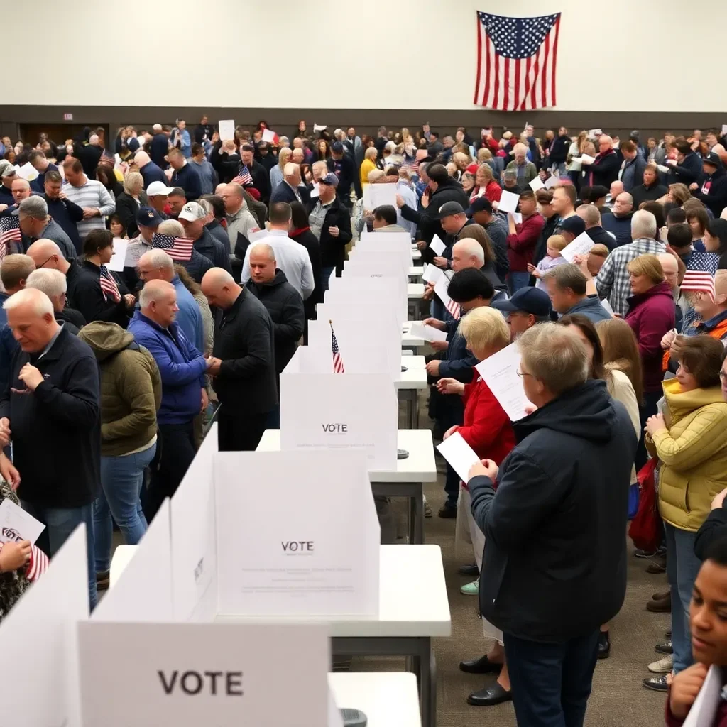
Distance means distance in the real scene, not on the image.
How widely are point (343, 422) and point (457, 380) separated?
1638 mm

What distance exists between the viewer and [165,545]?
2137 mm

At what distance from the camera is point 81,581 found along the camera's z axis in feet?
5.75

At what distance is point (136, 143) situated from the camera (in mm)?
17547

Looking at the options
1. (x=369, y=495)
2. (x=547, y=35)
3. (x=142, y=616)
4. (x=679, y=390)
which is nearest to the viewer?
(x=142, y=616)

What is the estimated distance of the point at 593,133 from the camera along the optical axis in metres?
17.8

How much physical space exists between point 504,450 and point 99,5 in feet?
75.0

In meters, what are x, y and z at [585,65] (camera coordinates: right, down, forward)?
(5.51, -7.40, 24.03)

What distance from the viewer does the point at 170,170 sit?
13398 mm

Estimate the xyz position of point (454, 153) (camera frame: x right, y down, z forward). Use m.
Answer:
(1.37, -3.18, 14.68)

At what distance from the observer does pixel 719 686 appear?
1.80 metres

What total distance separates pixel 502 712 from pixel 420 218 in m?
6.99

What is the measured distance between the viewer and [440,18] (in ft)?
78.4

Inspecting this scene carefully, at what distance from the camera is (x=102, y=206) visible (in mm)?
9586

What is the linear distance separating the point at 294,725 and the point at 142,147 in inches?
644

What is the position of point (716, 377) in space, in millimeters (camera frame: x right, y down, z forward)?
(1379, 54, 3777)

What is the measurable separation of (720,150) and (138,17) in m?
16.3

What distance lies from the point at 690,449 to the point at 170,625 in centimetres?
258

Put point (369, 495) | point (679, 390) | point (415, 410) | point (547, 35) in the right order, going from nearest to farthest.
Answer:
point (369, 495), point (679, 390), point (415, 410), point (547, 35)

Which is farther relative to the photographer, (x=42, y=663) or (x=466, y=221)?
(x=466, y=221)

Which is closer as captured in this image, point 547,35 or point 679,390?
point 679,390

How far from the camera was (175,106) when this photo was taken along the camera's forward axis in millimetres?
24406

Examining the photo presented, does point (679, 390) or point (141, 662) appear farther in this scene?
point (679, 390)
